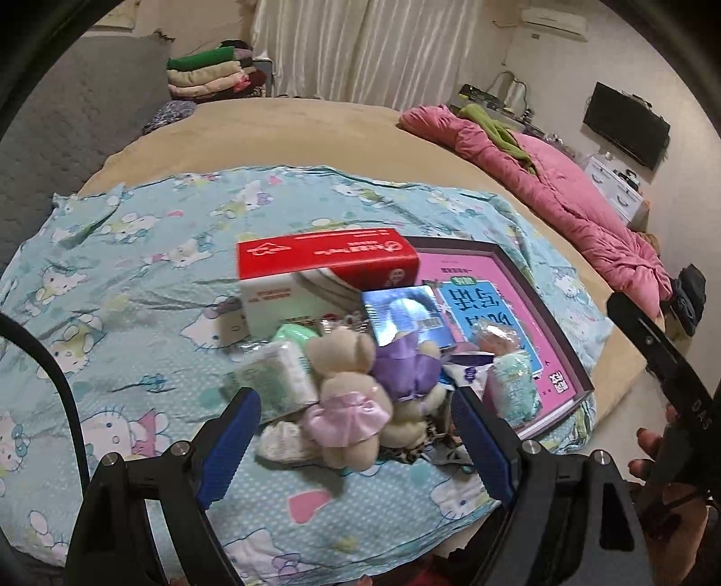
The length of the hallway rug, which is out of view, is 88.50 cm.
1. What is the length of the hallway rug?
The length of the hallway rug is 88.50 cm.
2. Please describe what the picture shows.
The picture shows a bedroom in which stuffed toys, a box, a framed board and several small packages lie on a patterned sheet spread over a bed, with a gripper in the foreground.
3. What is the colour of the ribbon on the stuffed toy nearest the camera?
Pink
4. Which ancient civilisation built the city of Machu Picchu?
Machu Picchu was built by the Inca civilisation.
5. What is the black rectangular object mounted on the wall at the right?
A television
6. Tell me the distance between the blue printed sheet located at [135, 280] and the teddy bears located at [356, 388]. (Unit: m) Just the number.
0.317
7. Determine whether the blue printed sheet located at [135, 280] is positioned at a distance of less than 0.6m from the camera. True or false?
true
